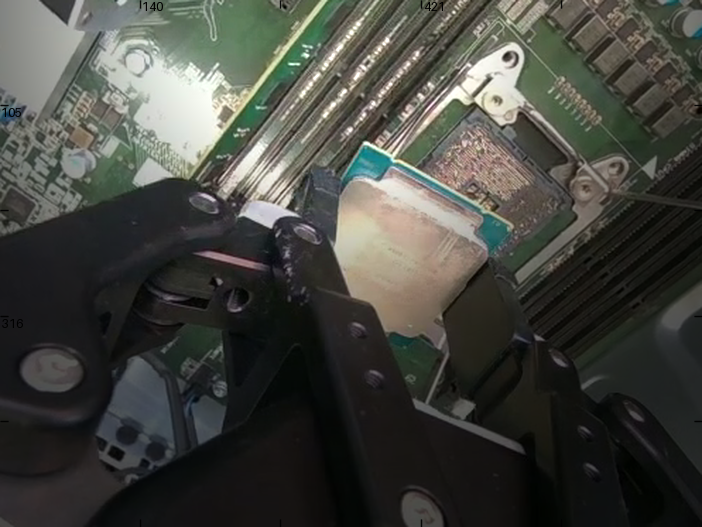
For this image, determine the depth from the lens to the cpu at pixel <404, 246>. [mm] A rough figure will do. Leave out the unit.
144

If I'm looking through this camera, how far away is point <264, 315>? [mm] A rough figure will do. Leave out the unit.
108

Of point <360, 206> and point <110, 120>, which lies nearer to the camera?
point <360, 206>

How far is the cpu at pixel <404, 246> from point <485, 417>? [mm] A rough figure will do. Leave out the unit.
49

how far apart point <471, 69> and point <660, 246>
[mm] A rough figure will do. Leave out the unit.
100

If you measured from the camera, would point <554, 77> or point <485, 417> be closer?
point <485, 417>

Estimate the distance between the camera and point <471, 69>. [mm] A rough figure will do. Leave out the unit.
186

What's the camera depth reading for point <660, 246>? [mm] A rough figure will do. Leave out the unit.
210

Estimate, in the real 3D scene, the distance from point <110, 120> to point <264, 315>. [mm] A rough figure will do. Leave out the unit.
130

